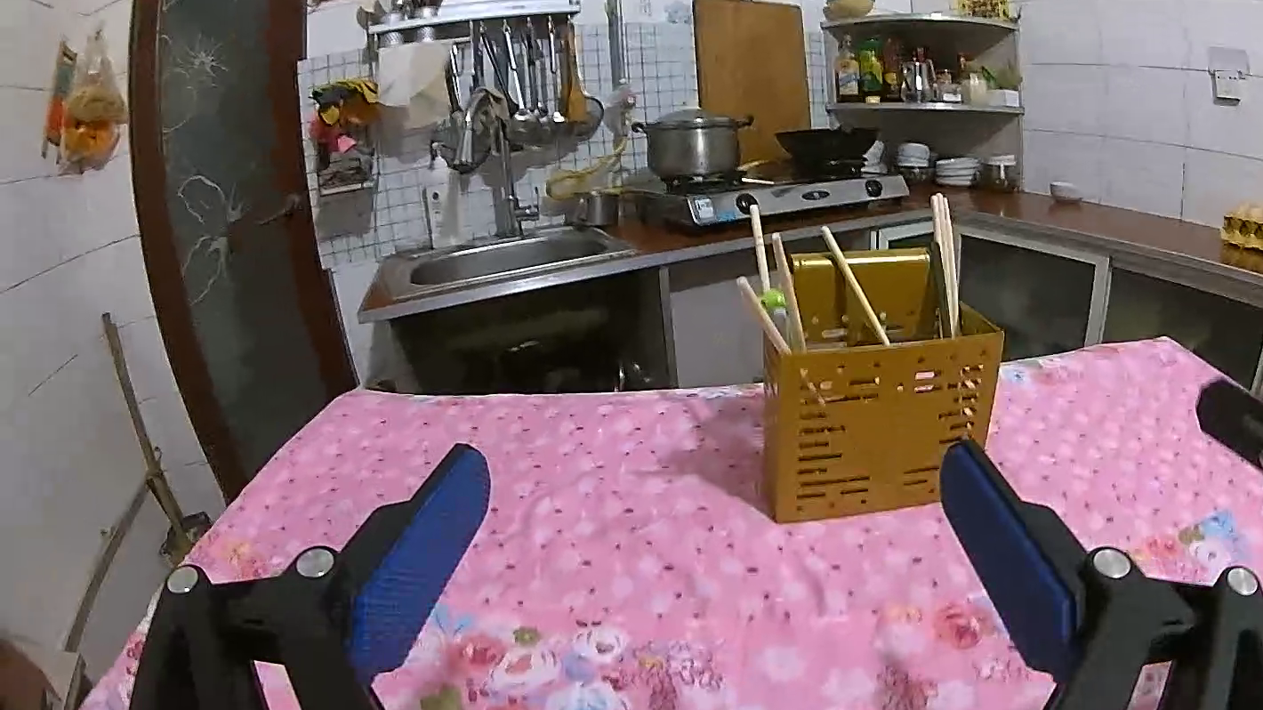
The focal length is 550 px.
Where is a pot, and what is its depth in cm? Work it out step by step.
Location: (694, 143)
Endpoints: (690, 108), (697, 177)
Size in the image = sqrt((697 - 690)^2 + (177 - 108)^2) = 69 px
Physical size: about 17.6 cm
Depth = focal length * physical size / size in the image = 550 * 17.6 / 69 = 140.3 cm
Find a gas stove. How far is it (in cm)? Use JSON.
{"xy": [709, 203], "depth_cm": 123.1}
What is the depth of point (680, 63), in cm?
164.0
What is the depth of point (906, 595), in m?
0.273
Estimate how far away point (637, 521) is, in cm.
35.6
